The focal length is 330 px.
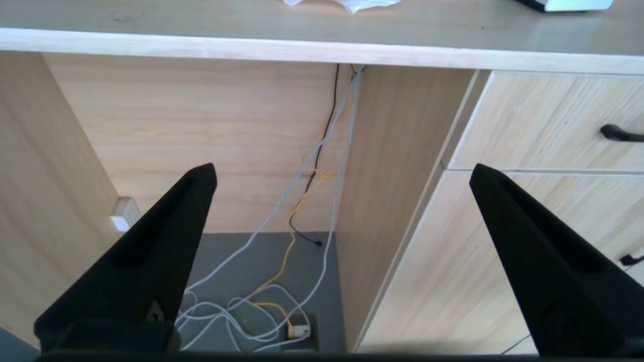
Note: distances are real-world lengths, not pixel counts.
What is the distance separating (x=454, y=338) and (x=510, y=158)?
616 millimetres

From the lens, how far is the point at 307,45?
27.8 cm

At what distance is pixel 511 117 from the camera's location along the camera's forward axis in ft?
1.175

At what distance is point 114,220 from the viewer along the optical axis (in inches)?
40.88

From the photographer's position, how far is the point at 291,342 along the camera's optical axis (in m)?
1.018

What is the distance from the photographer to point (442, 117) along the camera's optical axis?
389 millimetres

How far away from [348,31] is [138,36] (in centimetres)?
17.5

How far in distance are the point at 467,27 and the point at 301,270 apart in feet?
3.198

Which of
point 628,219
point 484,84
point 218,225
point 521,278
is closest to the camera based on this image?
point 521,278

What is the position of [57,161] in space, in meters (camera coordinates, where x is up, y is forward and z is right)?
(0.067, 0.794, -0.641)

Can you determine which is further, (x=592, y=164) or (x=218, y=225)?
(x=218, y=225)

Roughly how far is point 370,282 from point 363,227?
12.8 cm

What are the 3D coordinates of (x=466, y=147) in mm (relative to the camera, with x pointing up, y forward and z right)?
(49, 389, 172)

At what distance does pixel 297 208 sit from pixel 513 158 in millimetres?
827

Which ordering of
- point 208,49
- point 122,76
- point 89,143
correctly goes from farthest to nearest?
point 89,143, point 122,76, point 208,49

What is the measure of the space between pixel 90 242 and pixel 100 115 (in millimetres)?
360

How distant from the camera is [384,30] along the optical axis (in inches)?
11.55

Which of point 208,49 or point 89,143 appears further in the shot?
point 89,143

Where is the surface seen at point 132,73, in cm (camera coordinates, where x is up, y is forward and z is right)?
(27.7, 78.8, -45.6)

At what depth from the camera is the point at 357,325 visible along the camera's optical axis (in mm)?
857

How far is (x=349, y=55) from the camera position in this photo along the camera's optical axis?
29.0 cm

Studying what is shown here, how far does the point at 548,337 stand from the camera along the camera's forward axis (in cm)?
8.7

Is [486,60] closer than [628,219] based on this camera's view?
Yes
